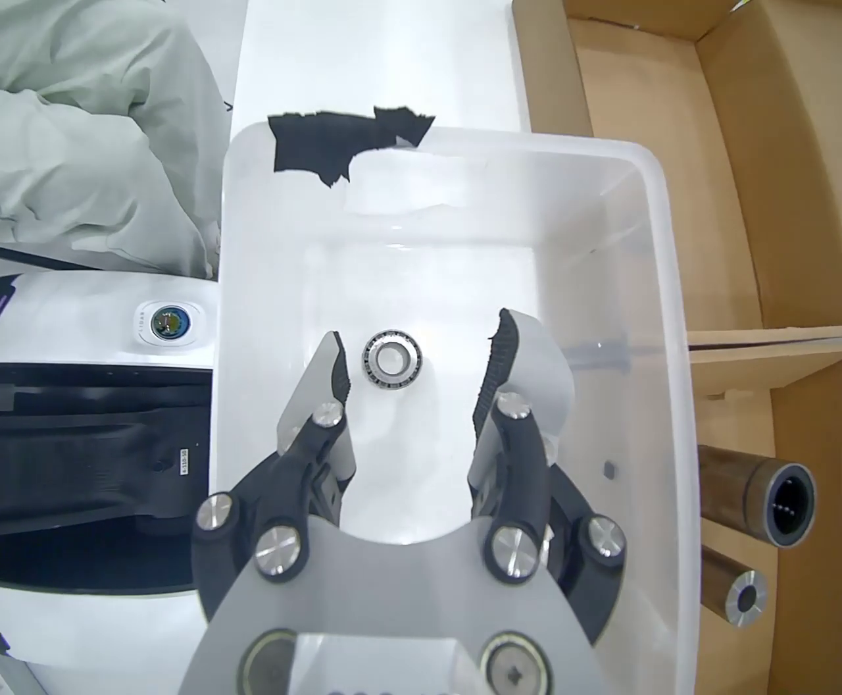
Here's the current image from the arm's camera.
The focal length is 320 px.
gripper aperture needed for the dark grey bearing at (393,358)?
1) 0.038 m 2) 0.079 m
1)
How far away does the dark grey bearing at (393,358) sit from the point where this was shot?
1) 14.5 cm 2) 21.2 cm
2)
